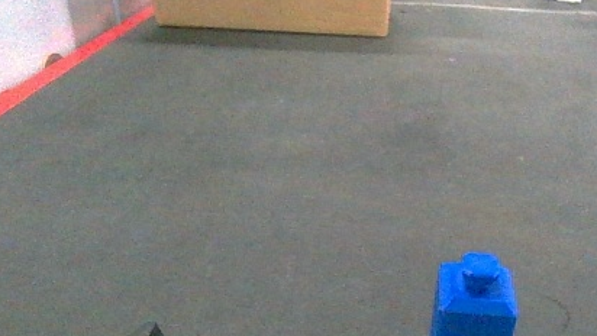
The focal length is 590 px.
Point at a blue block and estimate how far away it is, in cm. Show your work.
Location: (476, 315)
Edges: (432, 318), (514, 329)
Apparent size = sqrt((514 - 432)^2 + (329 - 318)^2) = 83 px
True size ≈ 4.8 cm
Distance from the camera = focal length * true size / apparent size = 590 * 4.8 / 83 = 34.1 cm
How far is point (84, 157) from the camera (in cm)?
64.6
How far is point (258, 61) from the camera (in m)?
0.977
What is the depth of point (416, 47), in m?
1.089
